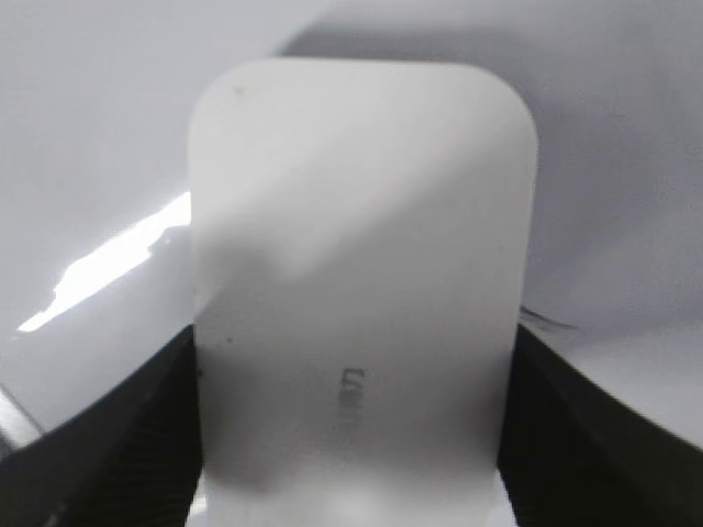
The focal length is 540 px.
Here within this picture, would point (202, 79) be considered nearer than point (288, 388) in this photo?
No

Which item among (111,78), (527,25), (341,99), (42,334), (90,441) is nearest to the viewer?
(90,441)

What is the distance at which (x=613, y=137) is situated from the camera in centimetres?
12.9

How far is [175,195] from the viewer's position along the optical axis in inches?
6.05

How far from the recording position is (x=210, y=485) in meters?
0.112

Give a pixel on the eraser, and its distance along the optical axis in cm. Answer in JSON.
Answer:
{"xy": [357, 273], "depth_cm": 10.2}

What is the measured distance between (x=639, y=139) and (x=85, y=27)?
142mm

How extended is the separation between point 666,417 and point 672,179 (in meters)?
0.066

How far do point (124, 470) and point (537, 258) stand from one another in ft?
0.349

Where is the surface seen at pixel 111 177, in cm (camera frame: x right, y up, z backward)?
(-6.9, 1.9, -15.5)

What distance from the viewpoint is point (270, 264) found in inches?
4.02

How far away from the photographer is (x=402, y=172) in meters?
0.099

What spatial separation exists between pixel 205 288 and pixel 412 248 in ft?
0.132

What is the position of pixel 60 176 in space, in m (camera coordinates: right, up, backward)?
(-0.085, 0.019, -0.157)

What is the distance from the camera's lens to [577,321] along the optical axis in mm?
143

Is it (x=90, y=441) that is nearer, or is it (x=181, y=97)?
(x=90, y=441)

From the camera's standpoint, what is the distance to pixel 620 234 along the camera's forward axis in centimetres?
13.6

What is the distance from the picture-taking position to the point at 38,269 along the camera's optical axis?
0.167 metres
